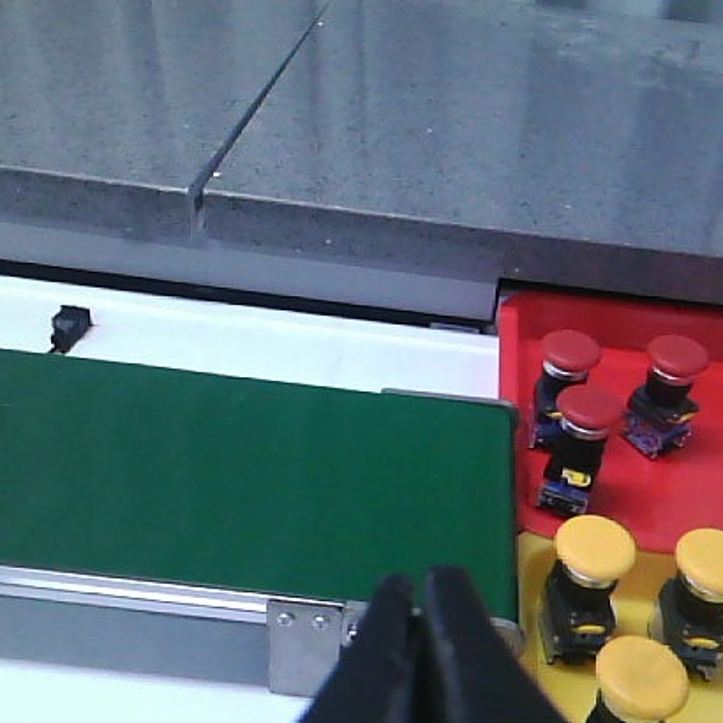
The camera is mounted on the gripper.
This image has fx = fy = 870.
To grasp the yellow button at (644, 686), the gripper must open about 35 millimeters.
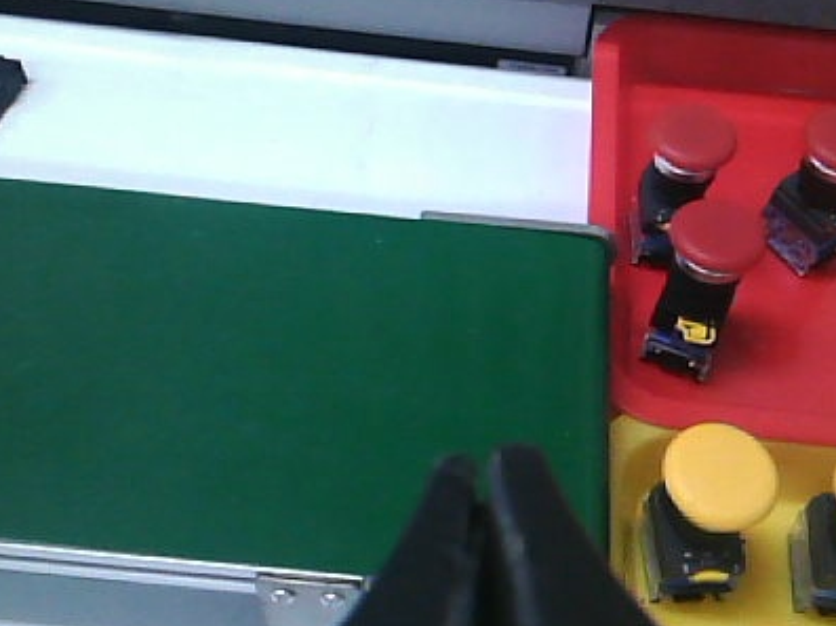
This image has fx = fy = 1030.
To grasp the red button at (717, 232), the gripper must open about 36 millimeters.
